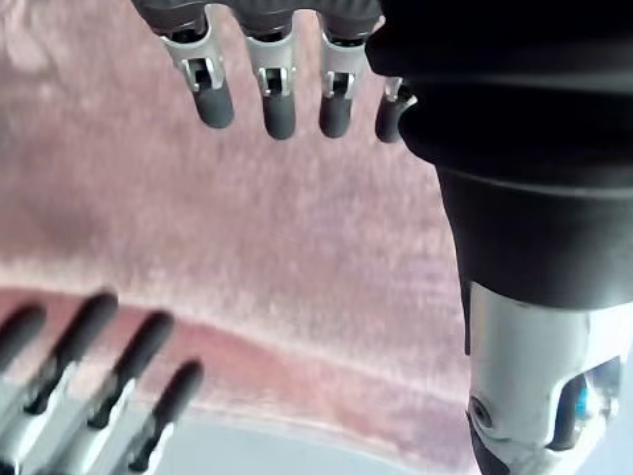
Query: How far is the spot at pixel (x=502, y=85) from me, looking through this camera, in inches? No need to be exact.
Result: ~2 inches
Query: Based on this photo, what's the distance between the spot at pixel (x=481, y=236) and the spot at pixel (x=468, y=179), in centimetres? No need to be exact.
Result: ~1 centimetre
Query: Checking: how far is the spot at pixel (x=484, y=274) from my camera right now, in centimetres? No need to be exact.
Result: ~7 centimetres
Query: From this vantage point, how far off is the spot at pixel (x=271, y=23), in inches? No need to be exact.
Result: ~4 inches
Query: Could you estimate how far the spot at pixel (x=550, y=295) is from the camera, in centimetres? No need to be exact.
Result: ~6 centimetres
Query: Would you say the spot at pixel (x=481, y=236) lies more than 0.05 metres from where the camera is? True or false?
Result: true
